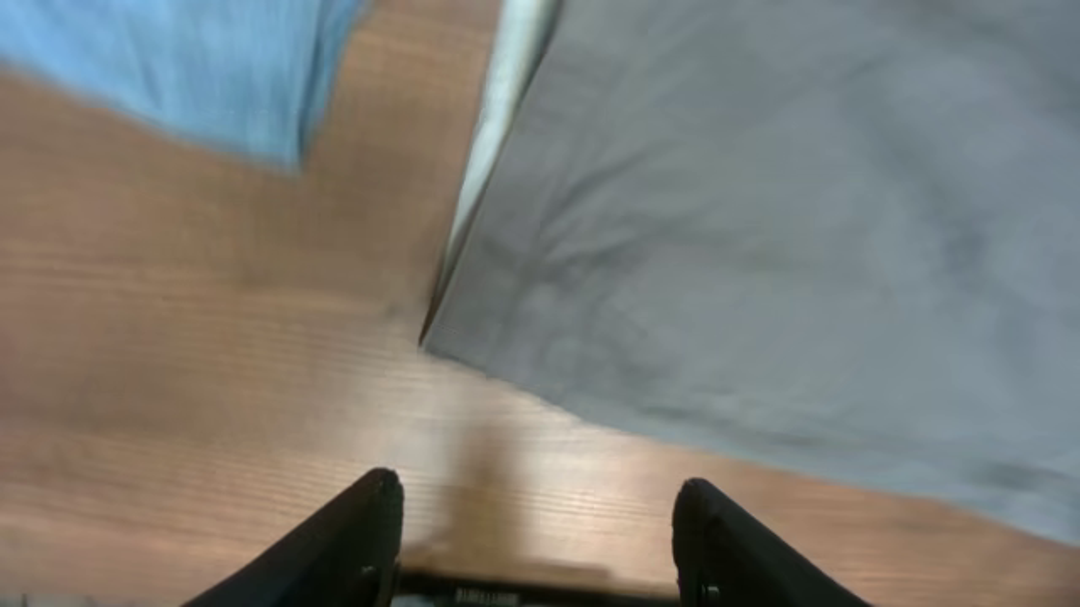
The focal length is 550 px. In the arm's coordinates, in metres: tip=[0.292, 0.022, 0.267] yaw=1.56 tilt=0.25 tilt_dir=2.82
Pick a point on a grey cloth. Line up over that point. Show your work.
Grey cloth: pixel (766, 277)
Going straight down, the gripper lands at: (508, 265)
Error right in the image ≈ 0.179 m
Error up in the image ≈ -0.008 m
Image right, in the arm's axes = (cos(yaw), sin(yaw)) = (cos(1.56), sin(1.56)) = (0.011, 1.000)
Image up, in the arm's axes = (-sin(yaw), cos(yaw)) = (-1.000, 0.011)
Move = error right · image right + error up · image up = 0.179 · (0.011, 1.000) + (-0.008) · (-1.000, 0.011) = (0.010, 0.179) m
Target = tip + move = (0.292, 0.022) + (0.010, 0.179) = (0.302, 0.201) m
Length of the move = √(0.010² + 0.179²) = 0.179 m
Already lined up (within 0.02 m)? 0.179 ≥ 0.02, so no
